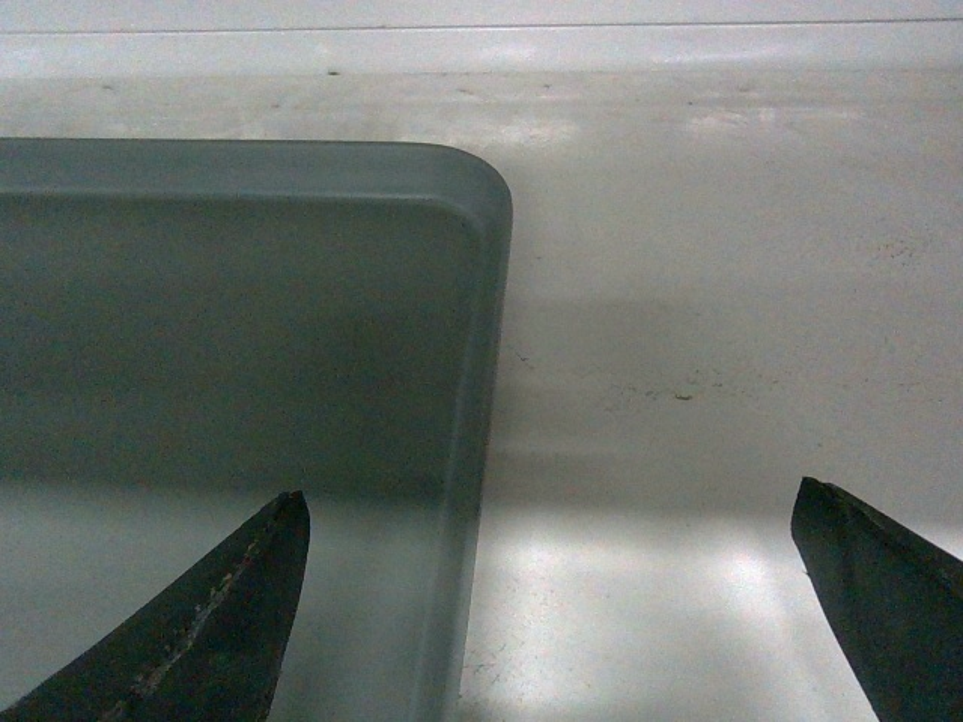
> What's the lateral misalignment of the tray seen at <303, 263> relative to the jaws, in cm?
6.8 cm to the left.
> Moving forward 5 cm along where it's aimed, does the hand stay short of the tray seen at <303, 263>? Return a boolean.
True
